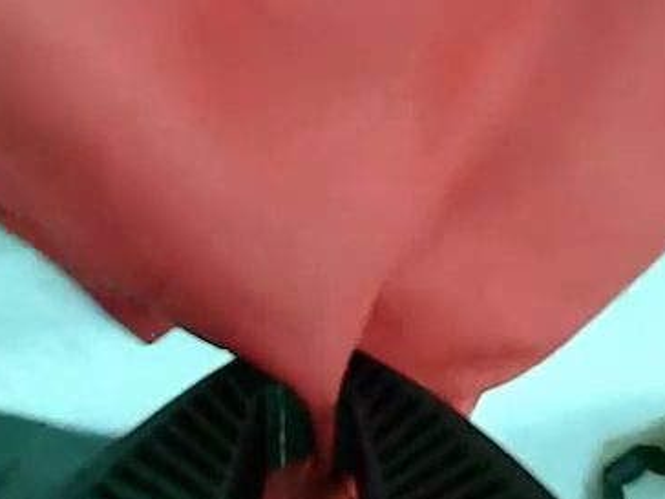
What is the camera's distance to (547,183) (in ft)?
0.61

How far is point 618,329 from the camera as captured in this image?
0.22 meters

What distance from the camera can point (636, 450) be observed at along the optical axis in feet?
0.81

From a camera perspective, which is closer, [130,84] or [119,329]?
[130,84]

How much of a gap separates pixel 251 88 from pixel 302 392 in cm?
6.7

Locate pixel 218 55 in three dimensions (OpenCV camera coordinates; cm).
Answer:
(-2.3, -3.8, 16.4)

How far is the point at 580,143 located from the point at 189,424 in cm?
11.5

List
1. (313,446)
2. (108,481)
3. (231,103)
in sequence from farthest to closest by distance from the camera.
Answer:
(231,103) → (313,446) → (108,481)

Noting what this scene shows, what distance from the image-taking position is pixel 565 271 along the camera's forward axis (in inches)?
7.64

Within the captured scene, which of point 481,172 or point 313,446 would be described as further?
point 481,172

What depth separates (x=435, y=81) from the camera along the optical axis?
0.18m

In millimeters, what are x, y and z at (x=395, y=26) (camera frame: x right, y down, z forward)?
(13, -46, 171)

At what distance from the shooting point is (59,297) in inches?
7.90

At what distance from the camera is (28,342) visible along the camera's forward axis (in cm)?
20.6

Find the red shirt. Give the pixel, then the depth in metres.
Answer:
[318,84], 0.170 metres

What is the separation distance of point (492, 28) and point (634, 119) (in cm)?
3.9

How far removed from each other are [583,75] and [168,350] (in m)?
0.12

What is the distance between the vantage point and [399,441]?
0.353 feet
